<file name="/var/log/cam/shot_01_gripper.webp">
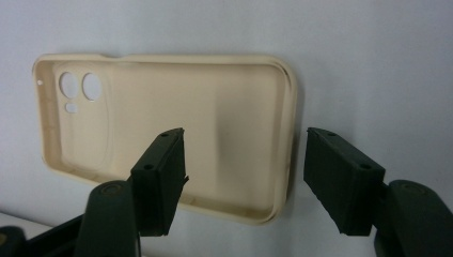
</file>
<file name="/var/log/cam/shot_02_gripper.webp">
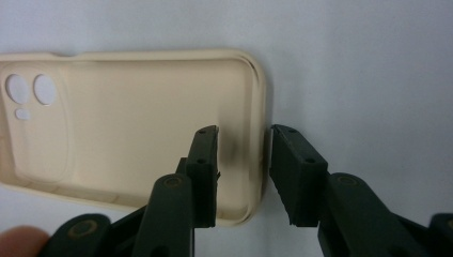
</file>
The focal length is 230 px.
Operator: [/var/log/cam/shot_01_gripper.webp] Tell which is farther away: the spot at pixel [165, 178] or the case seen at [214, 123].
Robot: The case seen at [214, 123].
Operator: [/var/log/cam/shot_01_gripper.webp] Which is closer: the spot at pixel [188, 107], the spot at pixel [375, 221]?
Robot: The spot at pixel [375, 221].
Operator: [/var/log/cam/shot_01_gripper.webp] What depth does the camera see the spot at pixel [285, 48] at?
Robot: 104 millimeters.
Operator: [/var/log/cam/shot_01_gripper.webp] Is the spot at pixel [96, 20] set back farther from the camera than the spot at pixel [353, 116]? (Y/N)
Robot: Y.
